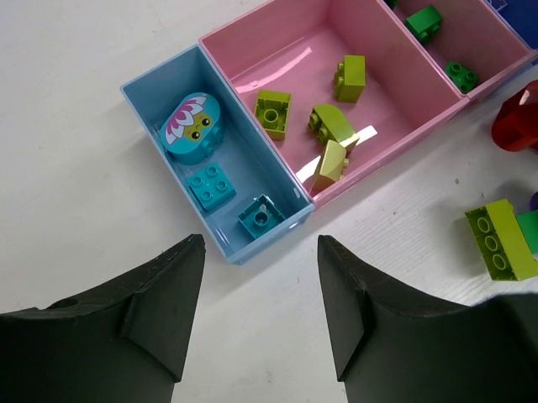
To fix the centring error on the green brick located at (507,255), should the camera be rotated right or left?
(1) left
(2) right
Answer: 2
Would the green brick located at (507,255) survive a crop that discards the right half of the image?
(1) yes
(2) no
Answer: 2
